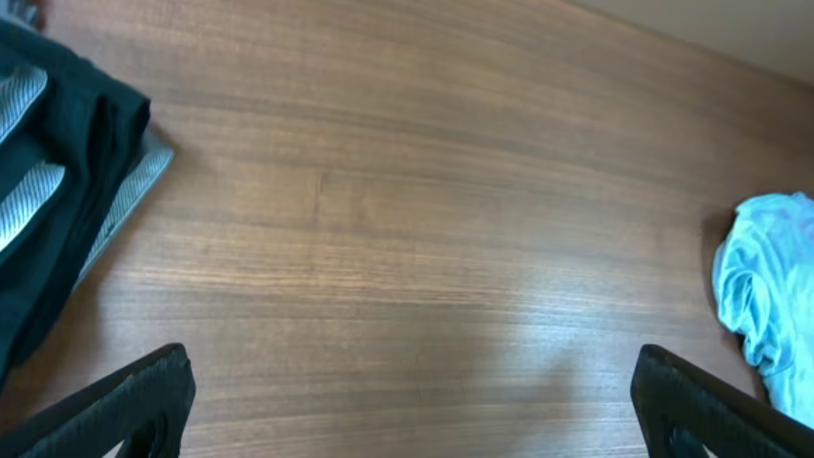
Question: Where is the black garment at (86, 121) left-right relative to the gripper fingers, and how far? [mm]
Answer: Left: 175 millimeters

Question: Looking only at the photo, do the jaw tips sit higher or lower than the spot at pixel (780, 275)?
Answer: Lower

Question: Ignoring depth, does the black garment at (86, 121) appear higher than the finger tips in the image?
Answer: Yes

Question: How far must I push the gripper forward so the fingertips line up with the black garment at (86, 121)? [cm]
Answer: 16.4 centimeters

